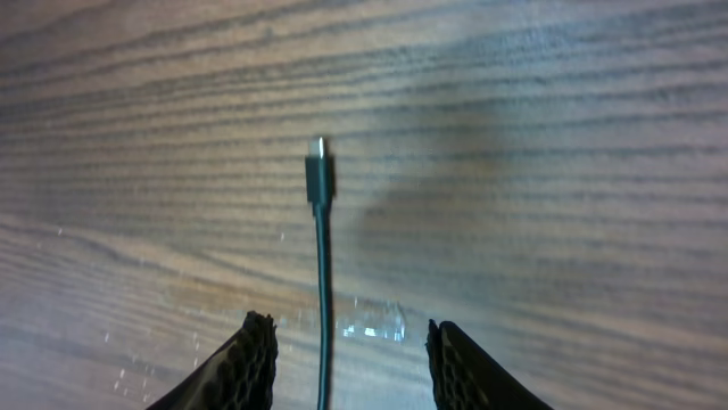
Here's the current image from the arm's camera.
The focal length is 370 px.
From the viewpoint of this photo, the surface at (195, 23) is 16.1 cm away.
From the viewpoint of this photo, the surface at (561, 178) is 13.7 cm away.
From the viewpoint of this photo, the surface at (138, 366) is 20.8 cm away.
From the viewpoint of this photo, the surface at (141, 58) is 17.1 cm away.
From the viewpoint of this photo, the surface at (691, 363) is 13.7 cm away.
